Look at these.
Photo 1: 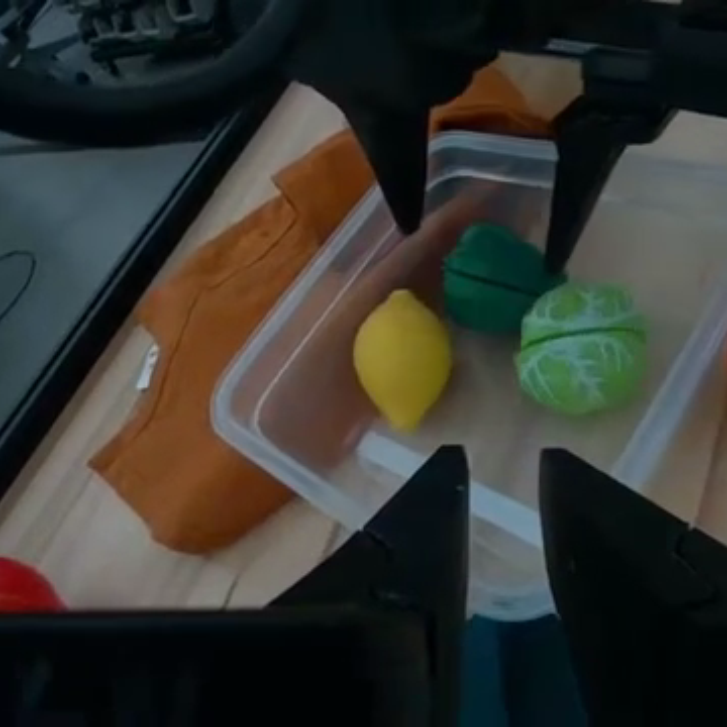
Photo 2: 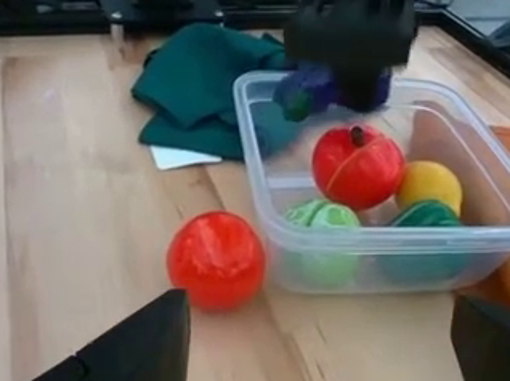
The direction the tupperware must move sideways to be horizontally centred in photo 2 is left.
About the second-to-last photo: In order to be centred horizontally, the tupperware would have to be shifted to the left.
